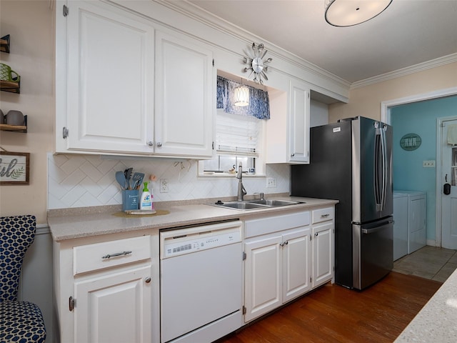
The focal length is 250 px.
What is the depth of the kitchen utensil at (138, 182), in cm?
188.6
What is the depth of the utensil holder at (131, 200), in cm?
181.6
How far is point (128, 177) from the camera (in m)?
1.849
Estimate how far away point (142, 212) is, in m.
1.729
